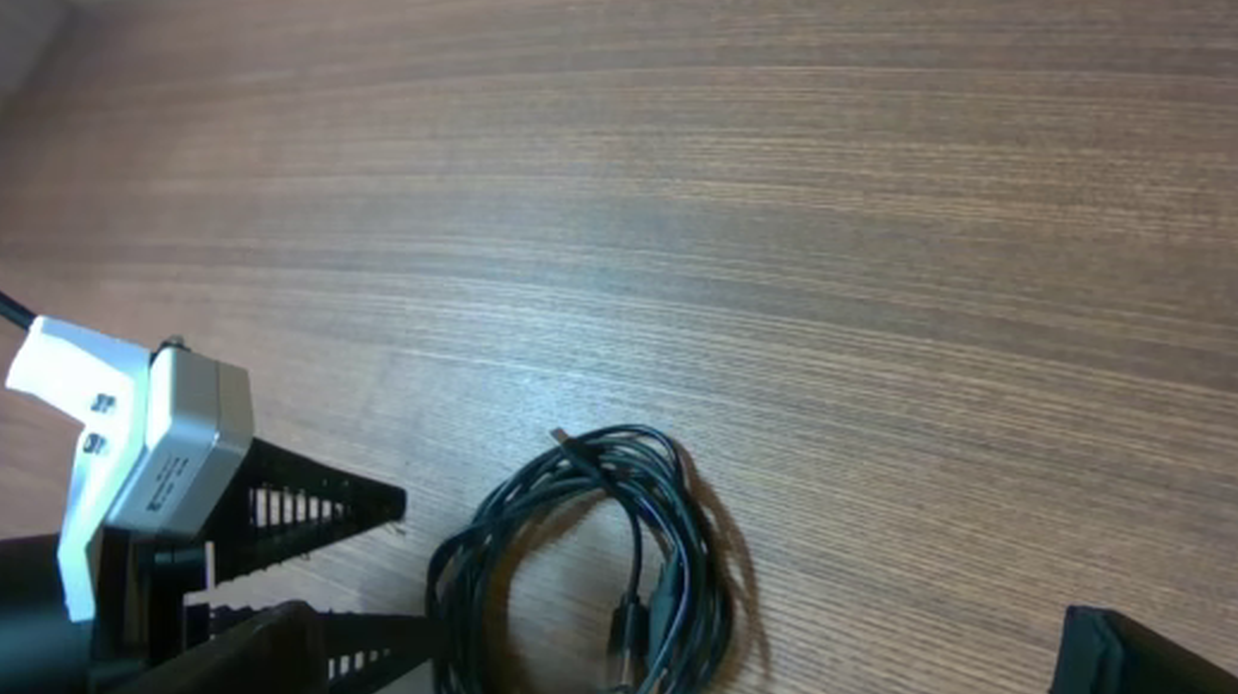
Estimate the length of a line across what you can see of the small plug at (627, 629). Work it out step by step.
True size ≈ 3.3 cm
Endpoints: (624, 692), (630, 595)
Size in pixels = √((630 - 624)² + (692 - 595)²) = 97 px
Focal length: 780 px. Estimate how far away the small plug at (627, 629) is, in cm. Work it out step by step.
Depth = focal length × true size / size in pixels = 780 × 3.3 / 97 = 26.5 cm
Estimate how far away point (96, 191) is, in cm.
60.6
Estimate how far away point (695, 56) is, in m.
0.414
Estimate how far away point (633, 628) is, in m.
0.278
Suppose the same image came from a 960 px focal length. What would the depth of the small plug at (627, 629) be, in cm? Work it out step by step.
Depth = focal length × true size / size in pixels = 960 × 3.3 / 97 = 32.7 cm
